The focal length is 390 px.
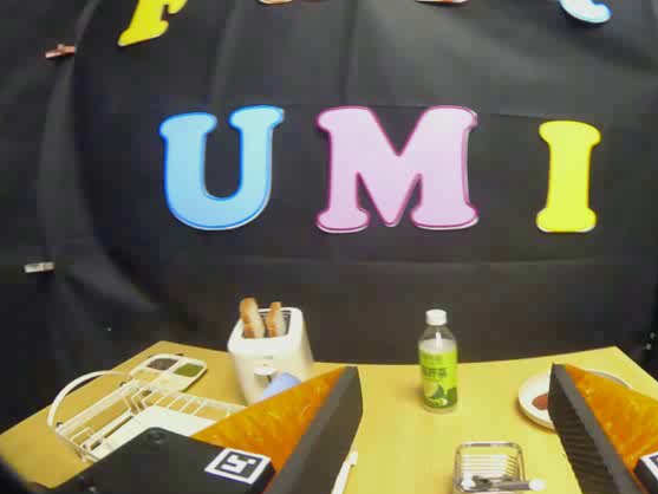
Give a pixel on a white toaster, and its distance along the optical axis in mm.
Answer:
(271, 350), 579 mm

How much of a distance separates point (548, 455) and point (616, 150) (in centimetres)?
78.9

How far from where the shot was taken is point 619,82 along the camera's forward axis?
2.188 ft

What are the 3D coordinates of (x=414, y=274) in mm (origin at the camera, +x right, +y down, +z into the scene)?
(180, 69, 819)

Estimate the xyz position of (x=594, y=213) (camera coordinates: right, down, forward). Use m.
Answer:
(0.609, -0.083, 0.741)

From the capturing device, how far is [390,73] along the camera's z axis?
751 mm

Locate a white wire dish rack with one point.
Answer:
(116,411)

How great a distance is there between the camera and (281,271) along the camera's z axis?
2.839ft

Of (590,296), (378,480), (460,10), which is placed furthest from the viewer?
(590,296)

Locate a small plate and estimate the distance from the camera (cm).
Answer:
[538, 397], 54.7 cm

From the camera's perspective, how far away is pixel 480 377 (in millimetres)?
678

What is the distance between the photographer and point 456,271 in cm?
80.4

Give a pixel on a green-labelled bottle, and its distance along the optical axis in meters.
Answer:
[438, 361], 0.549 meters

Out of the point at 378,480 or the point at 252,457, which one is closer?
the point at 252,457

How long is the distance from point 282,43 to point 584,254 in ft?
2.993

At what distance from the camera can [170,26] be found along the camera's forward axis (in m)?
0.810

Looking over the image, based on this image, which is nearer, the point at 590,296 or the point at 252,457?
the point at 252,457

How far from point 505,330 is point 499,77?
67.5cm

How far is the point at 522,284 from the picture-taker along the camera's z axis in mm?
790

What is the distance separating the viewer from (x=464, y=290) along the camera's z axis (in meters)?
0.809

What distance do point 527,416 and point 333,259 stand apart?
20.64 inches

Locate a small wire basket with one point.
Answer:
[488, 482]
